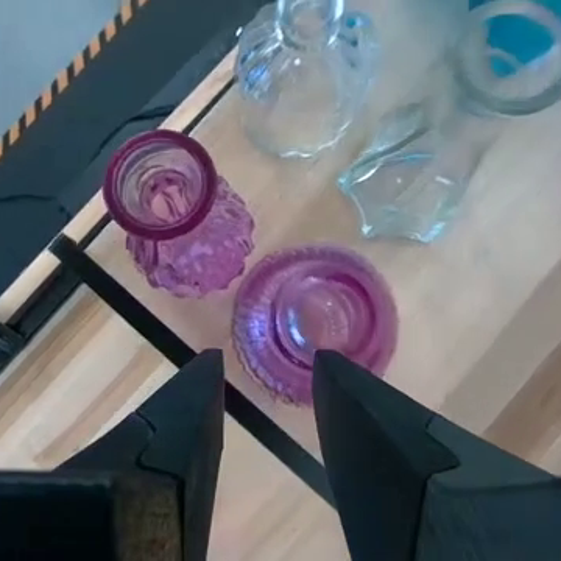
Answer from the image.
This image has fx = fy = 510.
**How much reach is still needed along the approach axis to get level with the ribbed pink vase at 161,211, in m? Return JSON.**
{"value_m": 0.065}

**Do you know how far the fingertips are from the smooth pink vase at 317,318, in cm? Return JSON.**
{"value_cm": 4.4}

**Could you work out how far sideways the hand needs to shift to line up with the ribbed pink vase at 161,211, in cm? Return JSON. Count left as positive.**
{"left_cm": 3.2}

